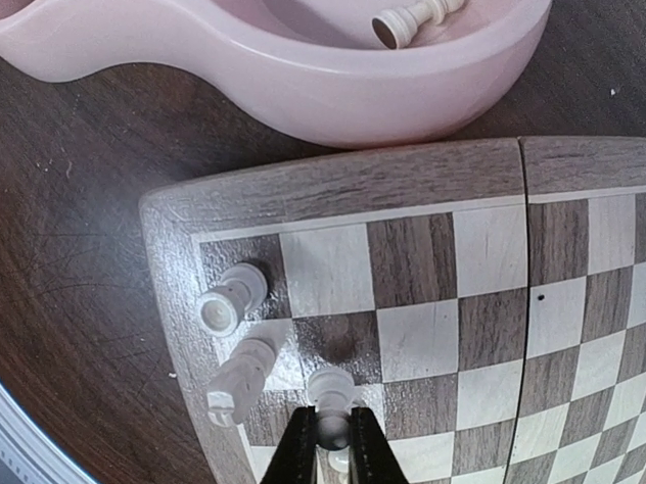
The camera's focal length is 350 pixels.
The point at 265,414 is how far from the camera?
5.1 inches

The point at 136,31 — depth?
4.1 inches

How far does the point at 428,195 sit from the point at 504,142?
1.3 inches

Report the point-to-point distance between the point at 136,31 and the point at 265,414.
6.4 inches

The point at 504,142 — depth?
4.2 inches

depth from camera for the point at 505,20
3.0 inches

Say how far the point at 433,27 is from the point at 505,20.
1.5 inches

